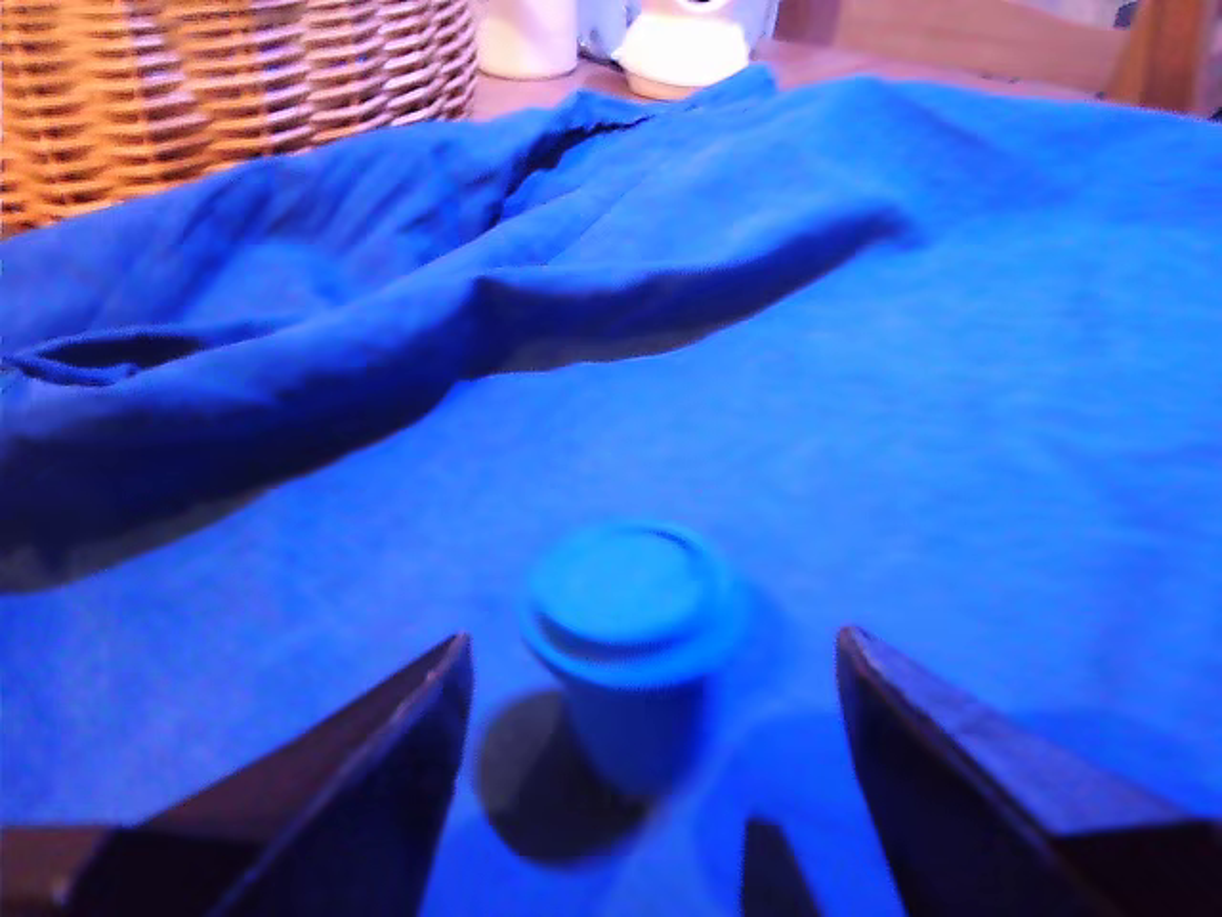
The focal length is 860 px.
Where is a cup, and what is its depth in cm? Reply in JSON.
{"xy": [634, 606], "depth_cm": 13.5}
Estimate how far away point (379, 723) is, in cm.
9.9
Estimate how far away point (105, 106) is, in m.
0.286
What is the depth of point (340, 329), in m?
0.217
